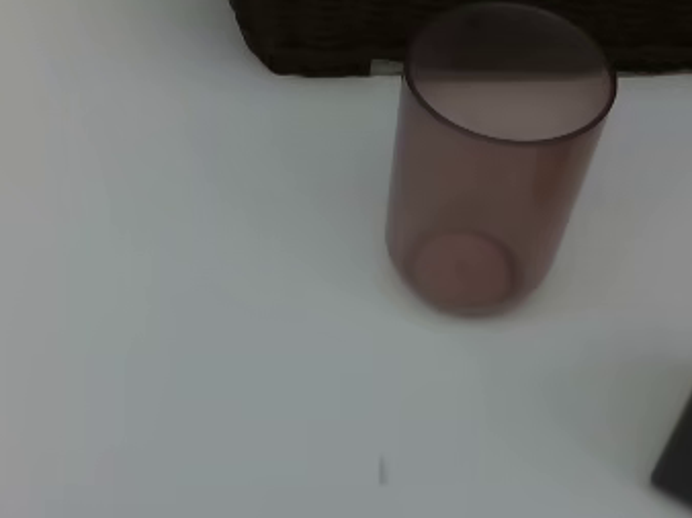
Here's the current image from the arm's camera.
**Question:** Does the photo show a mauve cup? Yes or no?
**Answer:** yes

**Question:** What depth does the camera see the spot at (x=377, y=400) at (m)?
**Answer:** about 0.435 metres

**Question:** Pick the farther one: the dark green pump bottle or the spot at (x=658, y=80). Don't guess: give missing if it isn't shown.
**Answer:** missing

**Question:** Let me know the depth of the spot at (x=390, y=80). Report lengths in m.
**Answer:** about 0.539 metres

